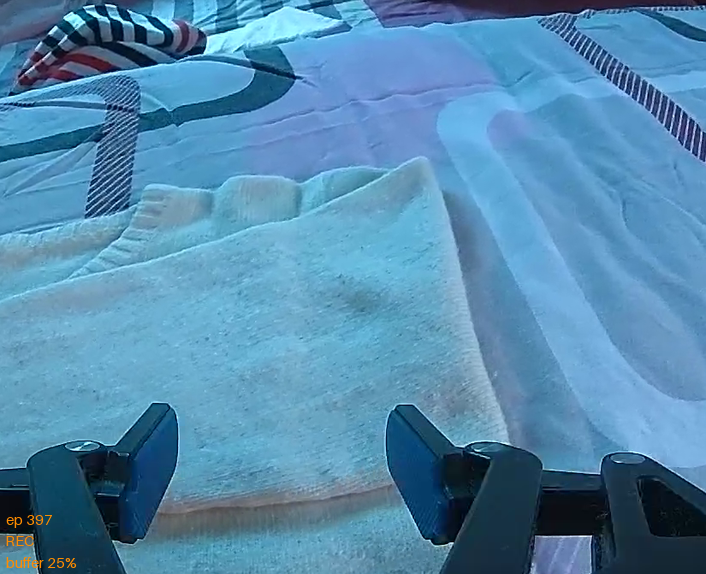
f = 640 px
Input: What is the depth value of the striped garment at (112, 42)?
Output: Its depth is about 0.814m.
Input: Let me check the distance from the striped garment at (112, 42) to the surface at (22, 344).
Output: 0.714m
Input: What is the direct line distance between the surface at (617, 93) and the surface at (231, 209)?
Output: Roughly 0.254m in a straight line.
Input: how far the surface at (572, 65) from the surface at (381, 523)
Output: My estimate is 0.340m.
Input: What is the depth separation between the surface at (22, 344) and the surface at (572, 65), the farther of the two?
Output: The gap is 0.158m.
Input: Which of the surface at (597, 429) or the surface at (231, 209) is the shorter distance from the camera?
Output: Looks like the surface at (597, 429).
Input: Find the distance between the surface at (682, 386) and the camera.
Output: Close to 0.210m.
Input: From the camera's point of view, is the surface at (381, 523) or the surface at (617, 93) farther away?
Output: Looks like the surface at (617, 93).
